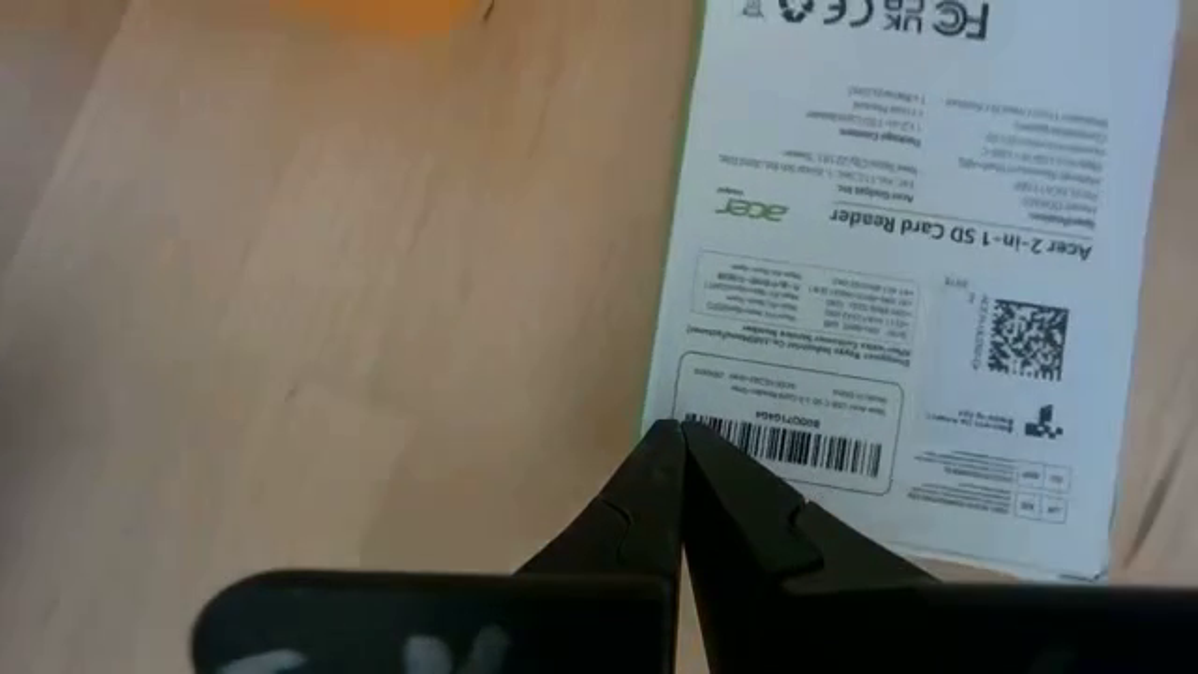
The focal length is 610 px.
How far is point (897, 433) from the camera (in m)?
0.107
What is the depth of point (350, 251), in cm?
12.6
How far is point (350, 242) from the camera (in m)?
0.126
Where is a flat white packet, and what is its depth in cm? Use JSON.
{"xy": [899, 281], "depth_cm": 11.1}
